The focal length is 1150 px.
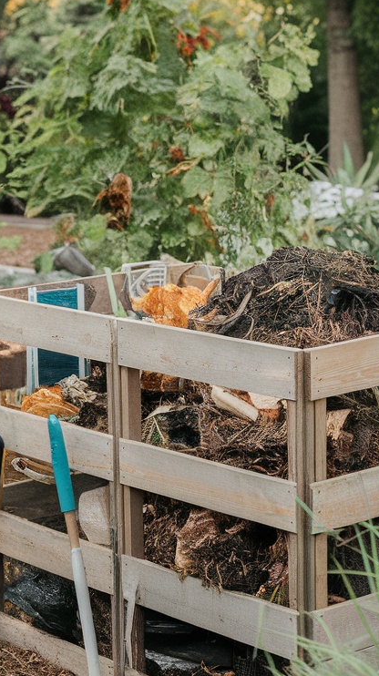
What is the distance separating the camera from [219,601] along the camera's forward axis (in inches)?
115

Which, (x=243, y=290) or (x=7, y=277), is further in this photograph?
(x=7, y=277)

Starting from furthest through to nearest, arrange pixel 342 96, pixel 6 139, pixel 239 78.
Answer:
pixel 342 96, pixel 6 139, pixel 239 78

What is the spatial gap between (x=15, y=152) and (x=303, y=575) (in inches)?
134

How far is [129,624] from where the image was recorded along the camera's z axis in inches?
126

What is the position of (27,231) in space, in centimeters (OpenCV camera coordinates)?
(-170, -112, 1215)

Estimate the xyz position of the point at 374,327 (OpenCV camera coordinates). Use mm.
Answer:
(484, -27, 2981)

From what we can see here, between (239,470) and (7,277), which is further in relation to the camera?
(7,277)

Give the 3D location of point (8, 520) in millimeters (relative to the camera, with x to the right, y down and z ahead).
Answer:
(-566, 572, 3591)

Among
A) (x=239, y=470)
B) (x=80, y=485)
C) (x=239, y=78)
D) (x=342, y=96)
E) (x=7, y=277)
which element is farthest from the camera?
(x=342, y=96)

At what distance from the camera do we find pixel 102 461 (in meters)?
3.24

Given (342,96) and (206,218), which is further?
(342,96)

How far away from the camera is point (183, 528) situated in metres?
3.05

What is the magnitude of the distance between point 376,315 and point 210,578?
81 cm

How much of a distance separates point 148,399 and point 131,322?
17.6 inches

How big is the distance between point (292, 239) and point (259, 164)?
38cm

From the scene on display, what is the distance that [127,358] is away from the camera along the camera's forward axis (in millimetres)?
3127

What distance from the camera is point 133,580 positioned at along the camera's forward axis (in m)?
3.18

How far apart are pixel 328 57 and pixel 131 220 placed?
36.1ft

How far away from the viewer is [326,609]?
271 centimetres

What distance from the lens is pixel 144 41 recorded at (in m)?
5.36

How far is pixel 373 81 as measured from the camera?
54.4ft

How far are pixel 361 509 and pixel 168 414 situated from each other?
2.35ft
